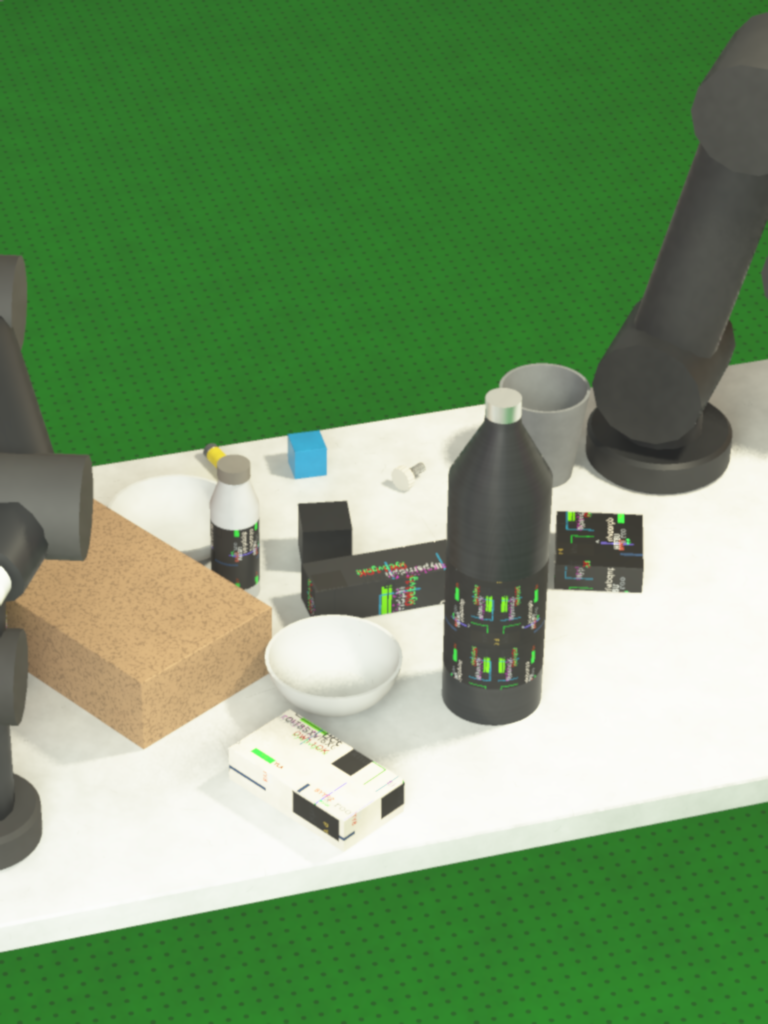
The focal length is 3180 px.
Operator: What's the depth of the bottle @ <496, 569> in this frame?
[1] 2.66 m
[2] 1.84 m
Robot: 1
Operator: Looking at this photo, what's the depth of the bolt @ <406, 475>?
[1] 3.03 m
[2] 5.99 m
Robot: 1
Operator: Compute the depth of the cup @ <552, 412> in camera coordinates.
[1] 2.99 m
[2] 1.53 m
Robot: 1
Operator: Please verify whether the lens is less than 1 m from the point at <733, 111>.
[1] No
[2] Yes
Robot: 1
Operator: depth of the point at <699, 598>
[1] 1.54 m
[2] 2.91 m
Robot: 2
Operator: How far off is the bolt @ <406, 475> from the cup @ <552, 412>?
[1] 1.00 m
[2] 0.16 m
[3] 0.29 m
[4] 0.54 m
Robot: 2
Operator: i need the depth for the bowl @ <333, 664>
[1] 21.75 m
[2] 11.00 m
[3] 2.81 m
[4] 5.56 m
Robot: 3
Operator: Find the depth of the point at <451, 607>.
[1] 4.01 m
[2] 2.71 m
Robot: 2
